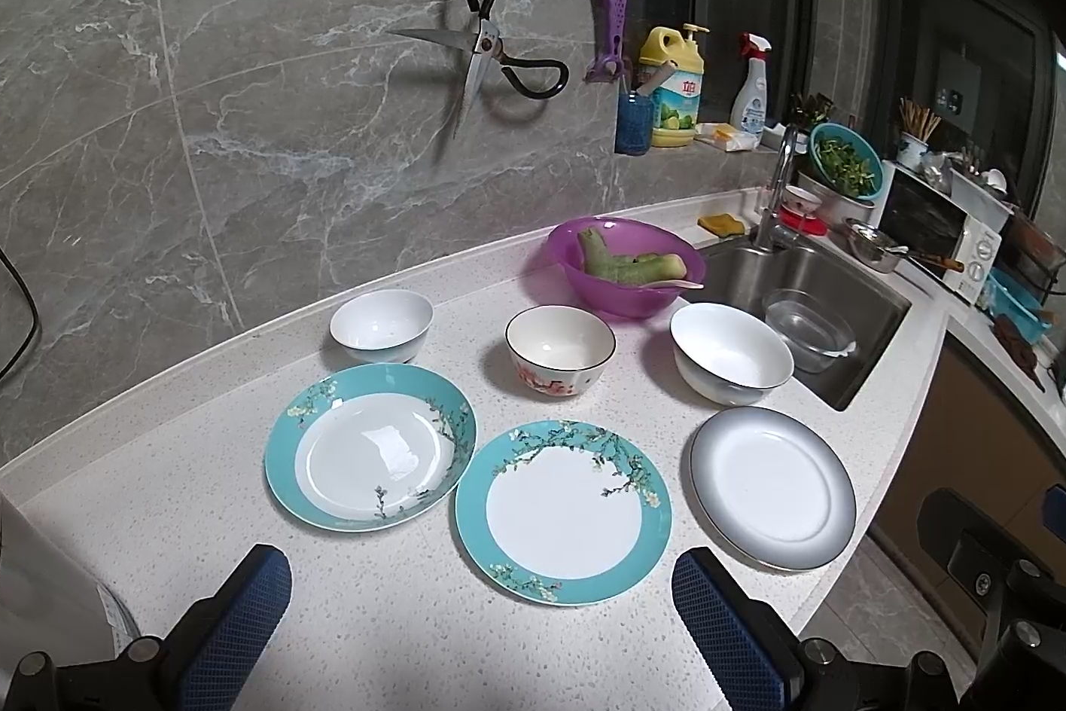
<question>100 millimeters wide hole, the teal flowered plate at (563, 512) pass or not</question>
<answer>No.</answer>
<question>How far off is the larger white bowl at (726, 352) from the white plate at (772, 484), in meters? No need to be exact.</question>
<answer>roughly 0.20 meters</answer>
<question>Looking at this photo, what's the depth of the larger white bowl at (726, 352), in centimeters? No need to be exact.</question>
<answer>Depth: 52 centimeters.</answer>
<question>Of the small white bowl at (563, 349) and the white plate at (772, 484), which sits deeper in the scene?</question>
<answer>The small white bowl, it's more distant.</answer>
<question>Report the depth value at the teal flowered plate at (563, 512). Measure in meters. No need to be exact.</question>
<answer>The teal flowered plate at (563, 512) sits about 0.38 meters away.</answer>
